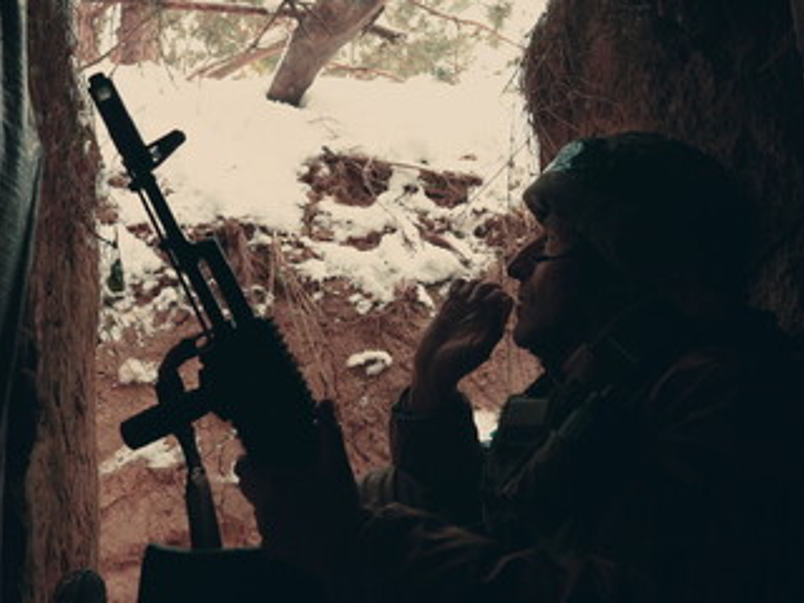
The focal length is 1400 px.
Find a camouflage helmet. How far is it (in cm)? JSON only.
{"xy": [649, 209], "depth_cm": 174.3}
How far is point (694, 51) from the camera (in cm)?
221.0
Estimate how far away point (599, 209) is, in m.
1.781
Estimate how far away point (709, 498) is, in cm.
150.8
